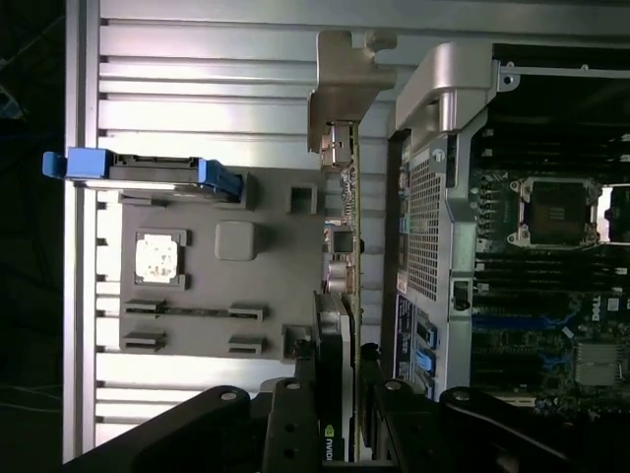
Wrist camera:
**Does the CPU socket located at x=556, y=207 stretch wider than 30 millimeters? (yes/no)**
Yes.

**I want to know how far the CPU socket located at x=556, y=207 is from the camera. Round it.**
Its depth is about 40 centimeters.

